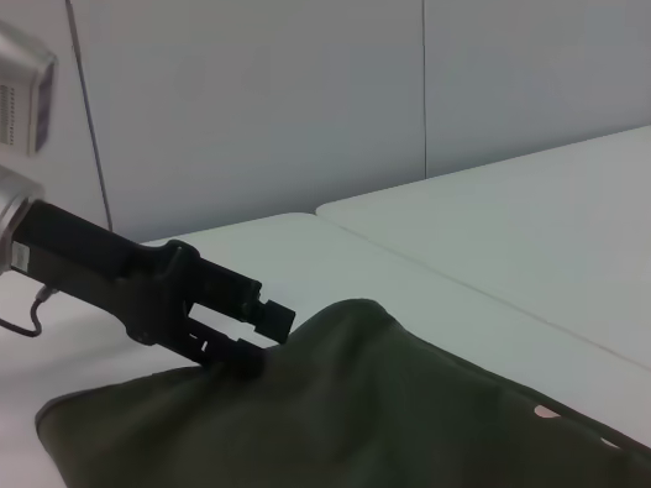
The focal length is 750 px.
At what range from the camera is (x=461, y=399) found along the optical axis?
0.436 m

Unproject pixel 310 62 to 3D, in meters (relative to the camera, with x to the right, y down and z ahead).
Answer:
(-0.016, -0.197, 0.823)

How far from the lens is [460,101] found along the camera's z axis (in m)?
0.940

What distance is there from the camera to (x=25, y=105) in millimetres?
487

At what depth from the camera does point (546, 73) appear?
99.5 cm

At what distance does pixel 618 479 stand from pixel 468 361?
5.70 inches

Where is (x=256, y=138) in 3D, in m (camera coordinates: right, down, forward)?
(-0.075, -0.114, 0.821)

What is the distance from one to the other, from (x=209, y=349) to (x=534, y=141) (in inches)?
26.81

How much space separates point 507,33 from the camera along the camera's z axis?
3.085ft

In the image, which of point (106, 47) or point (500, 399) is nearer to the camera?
point (500, 399)

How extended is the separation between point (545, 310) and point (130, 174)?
1.430 ft

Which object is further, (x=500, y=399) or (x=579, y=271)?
(x=579, y=271)

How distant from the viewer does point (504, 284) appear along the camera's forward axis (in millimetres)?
608

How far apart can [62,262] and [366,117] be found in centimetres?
49.1

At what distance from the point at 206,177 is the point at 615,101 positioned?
622mm

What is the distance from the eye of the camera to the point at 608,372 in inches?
18.12

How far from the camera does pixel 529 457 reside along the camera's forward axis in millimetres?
380

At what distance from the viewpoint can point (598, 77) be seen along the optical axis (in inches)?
41.04

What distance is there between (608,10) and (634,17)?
0.181 ft

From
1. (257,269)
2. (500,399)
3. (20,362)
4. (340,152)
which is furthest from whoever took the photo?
(340,152)

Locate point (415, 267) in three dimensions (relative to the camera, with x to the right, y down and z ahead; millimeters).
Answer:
(80, 21, 659)

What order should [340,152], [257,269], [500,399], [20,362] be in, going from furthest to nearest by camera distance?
[340,152] → [257,269] → [20,362] → [500,399]

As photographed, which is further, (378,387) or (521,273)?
(521,273)
